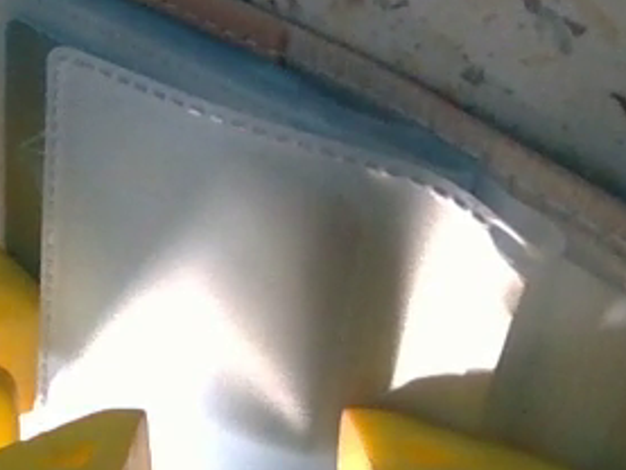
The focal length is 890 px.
Distance between the spot at pixel (468, 105) and the spot at pixel (514, 66) please
Answer in metres. 0.006
Could you check which is nearer to the camera, the spot at pixel (514, 66) or the spot at pixel (75, 229)? spot at pixel (514, 66)
how far away is the spot at pixel (68, 71) from the camera in this shot
Answer in metres. 0.099
Which one is deeper in the image, the spot at pixel (611, 233) or the spot at pixel (10, 392)? spot at pixel (10, 392)
